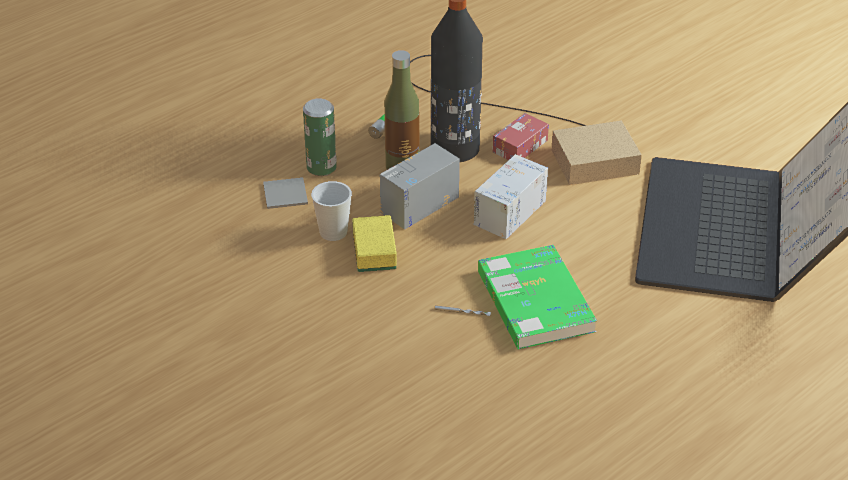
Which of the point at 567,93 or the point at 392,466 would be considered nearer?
the point at 392,466

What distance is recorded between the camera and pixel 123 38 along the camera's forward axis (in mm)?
2965

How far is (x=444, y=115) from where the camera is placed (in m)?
2.60

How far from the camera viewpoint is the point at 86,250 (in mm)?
2475

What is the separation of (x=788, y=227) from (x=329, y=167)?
2.577 feet

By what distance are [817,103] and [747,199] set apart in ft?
1.16

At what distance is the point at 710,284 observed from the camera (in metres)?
2.39

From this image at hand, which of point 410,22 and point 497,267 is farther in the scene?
point 410,22

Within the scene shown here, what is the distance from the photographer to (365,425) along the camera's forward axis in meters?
2.18

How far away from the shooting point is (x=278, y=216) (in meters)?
2.54

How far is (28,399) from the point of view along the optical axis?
7.277ft

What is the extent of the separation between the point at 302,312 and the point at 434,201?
12.83 inches

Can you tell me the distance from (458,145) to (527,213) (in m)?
0.20

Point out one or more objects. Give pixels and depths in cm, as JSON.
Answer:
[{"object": "cup", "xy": [332, 209], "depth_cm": 243.8}, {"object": "tile", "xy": [285, 193], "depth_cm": 258.2}]

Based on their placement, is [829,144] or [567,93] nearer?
[829,144]

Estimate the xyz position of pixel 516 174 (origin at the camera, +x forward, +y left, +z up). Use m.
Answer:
(2.511, -0.155, 0.110)

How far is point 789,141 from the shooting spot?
2.70 metres

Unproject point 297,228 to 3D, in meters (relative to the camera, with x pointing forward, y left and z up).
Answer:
(2.518, 0.212, 0.019)
